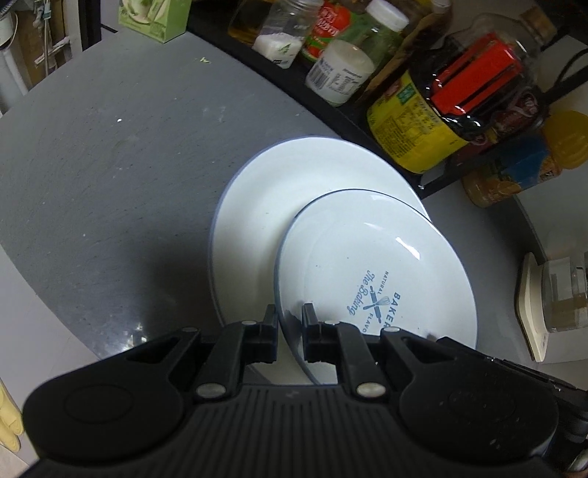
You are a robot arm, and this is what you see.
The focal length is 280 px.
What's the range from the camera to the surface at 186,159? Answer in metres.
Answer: 0.199 metres.
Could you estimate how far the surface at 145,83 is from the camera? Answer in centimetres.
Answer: 19.8 centimetres.
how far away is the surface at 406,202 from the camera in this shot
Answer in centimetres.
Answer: 22.3 centimetres.
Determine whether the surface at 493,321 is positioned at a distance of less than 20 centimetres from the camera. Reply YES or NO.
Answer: NO.
